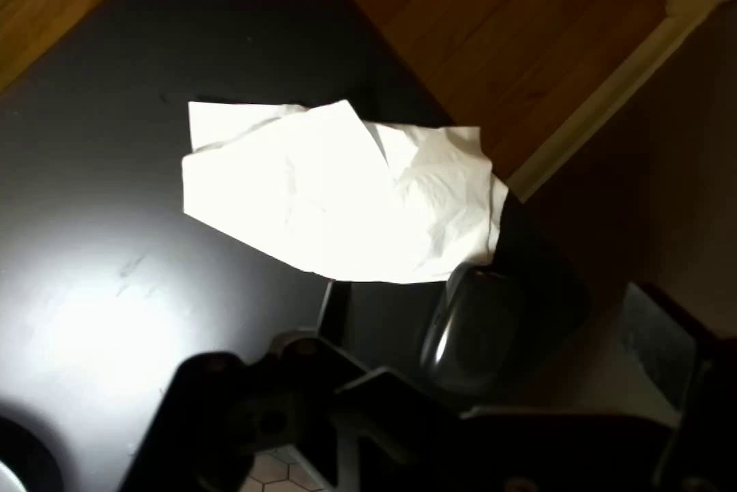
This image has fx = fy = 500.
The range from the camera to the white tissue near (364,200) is 0.321 meters.
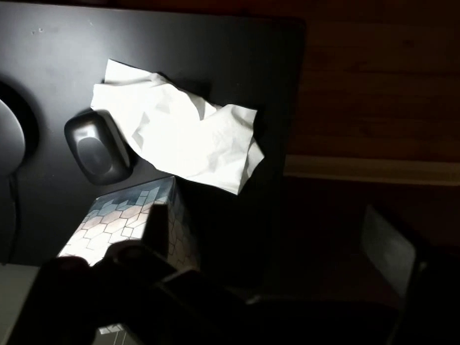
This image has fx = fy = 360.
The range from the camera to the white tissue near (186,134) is 0.417 meters.
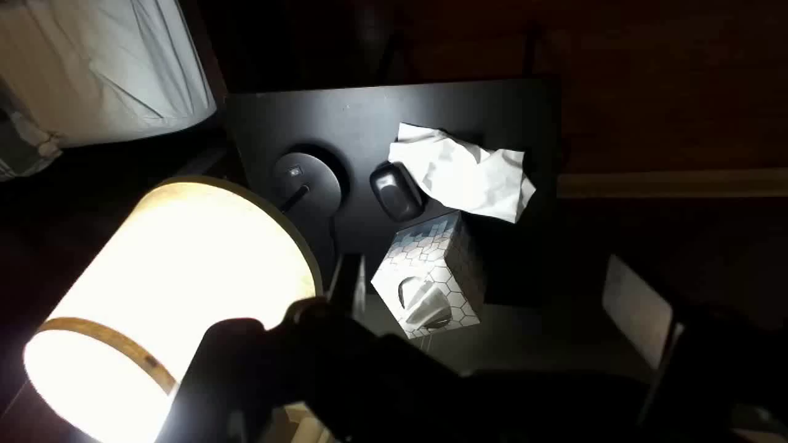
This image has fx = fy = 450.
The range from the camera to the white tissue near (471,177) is 0.621 meters.
